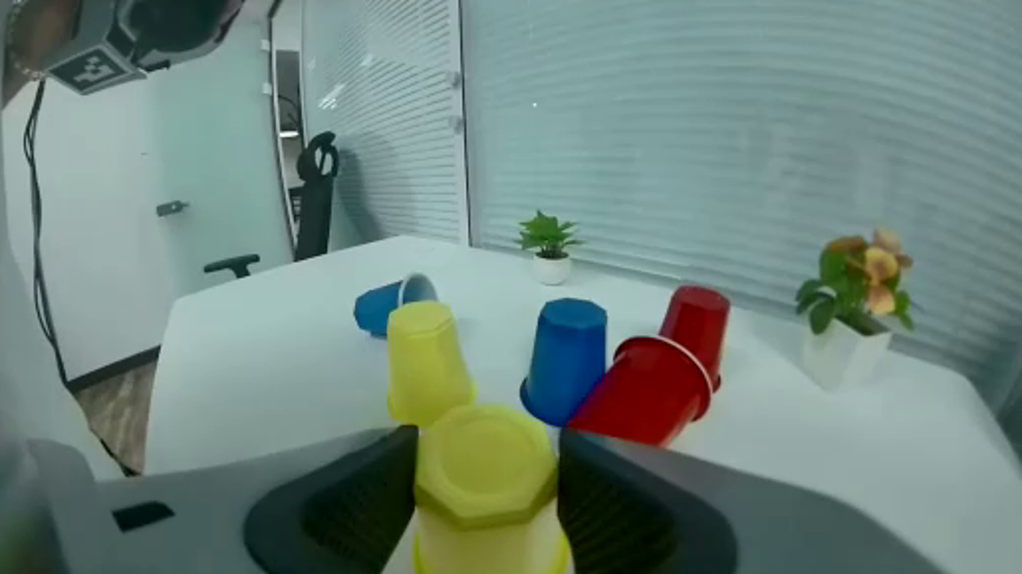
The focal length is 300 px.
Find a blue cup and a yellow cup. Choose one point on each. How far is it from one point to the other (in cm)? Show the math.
Blue cup: pixel (374, 306), depth ≈ 31.2 cm
Yellow cup: pixel (431, 380), depth ≈ 19.6 cm
Difference across the image ≈ 9.4 cm
Depth difference = 31.2 - 19.6 = 11.6 cm
Total distance = √(difference across the image² + depth difference²) = √(9.4² + 11.6²) = 14.9 cm
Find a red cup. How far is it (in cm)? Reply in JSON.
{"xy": [695, 320], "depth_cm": 20.1}
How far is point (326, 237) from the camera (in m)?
0.912
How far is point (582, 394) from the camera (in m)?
0.192
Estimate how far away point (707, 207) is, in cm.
36.2
